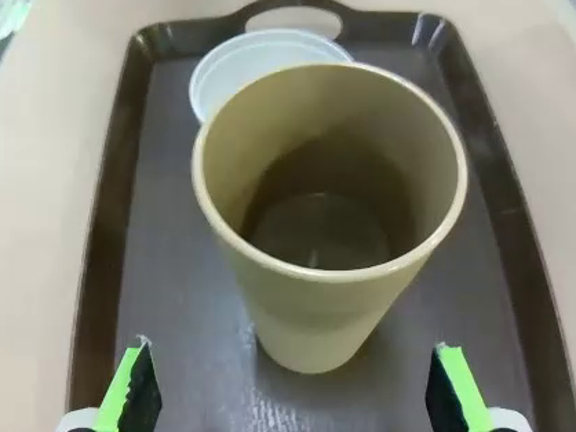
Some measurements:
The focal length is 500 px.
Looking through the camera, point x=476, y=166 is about 13.7 inches away.
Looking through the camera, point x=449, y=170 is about 6.3 inches away.
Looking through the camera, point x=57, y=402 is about 10.6 inches away.
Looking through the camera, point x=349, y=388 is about 10.7 inches away.
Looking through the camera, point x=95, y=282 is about 11.4 inches away.
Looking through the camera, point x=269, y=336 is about 8.9 inches away.
